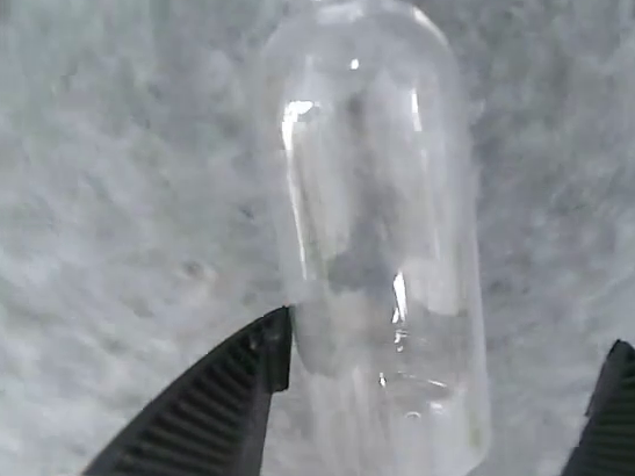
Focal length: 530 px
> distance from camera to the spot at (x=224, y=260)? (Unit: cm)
roughly 13.9 centimetres
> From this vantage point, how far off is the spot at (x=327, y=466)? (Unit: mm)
roughly 157 millimetres
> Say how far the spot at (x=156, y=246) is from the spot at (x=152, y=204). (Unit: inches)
roughly 0.4 inches
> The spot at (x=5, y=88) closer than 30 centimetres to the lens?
yes
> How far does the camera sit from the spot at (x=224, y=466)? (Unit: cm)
roughly 8.7 centimetres
